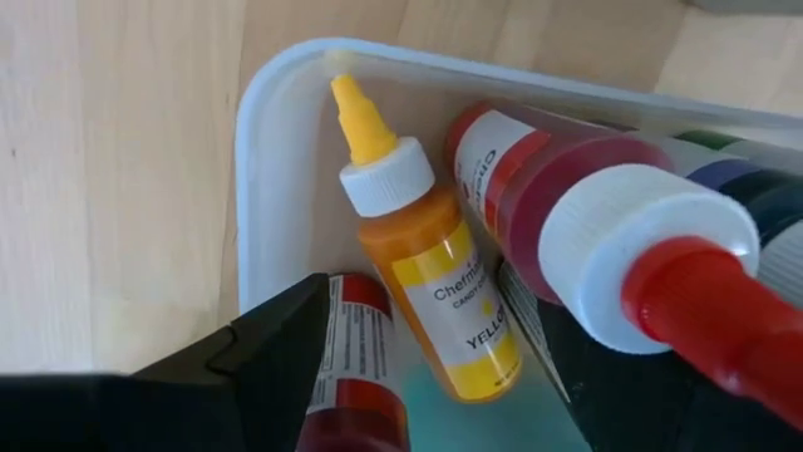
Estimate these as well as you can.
- the small yellow bottle at (414, 234) width: 2.9 cm.
- the small yellow bottle at (414, 234) end-to-end length: 10.8 cm.
- the small yellow bottle at (414, 234) vs the red bottle at (522, 151) nearer: The red bottle.
